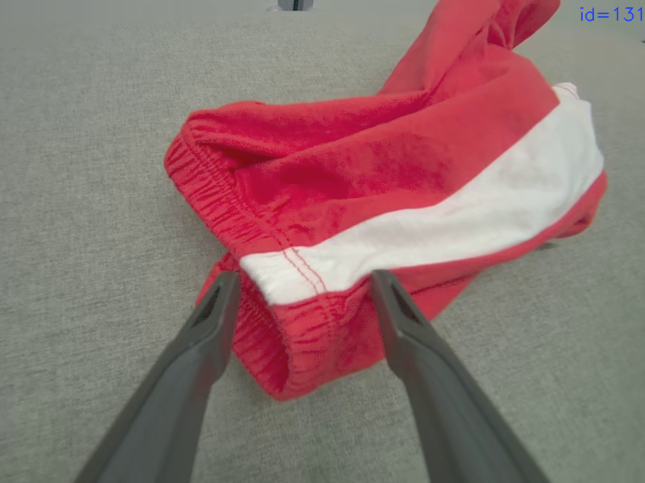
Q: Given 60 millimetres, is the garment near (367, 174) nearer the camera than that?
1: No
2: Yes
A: 1
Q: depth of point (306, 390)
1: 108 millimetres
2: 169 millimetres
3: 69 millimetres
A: 1
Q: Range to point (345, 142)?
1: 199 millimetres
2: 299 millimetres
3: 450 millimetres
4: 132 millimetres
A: 4
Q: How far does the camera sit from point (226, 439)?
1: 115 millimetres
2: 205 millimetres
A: 1
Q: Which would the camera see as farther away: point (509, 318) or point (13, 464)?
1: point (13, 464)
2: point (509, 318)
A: 2
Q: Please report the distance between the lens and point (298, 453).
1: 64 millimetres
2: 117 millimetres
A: 2
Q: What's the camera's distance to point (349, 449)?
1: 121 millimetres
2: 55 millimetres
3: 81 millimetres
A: 1
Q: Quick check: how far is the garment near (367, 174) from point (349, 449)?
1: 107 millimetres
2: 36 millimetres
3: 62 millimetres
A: 1
